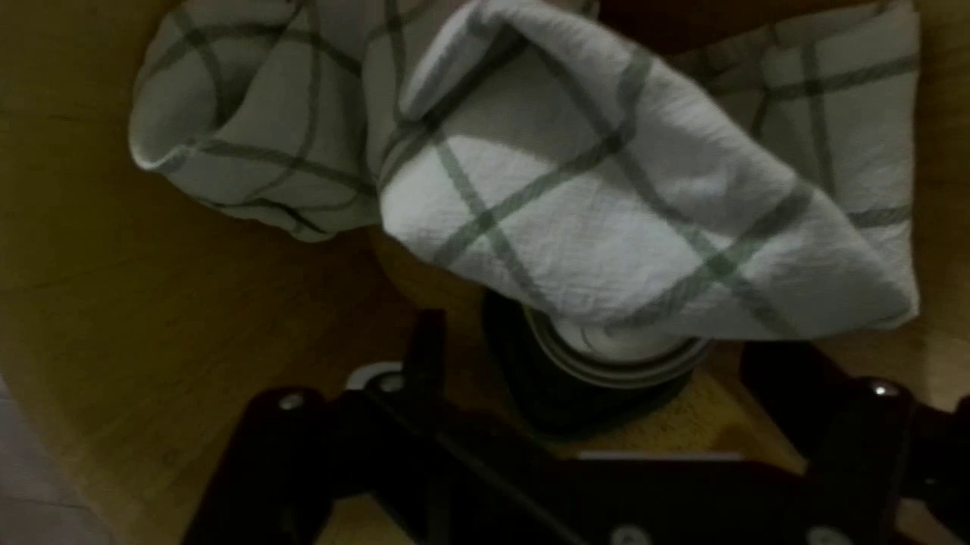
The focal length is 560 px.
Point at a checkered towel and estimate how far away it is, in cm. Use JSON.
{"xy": [473, 123], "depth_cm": 14.3}
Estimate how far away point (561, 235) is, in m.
0.13
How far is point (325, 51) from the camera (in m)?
0.18
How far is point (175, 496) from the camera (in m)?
0.19
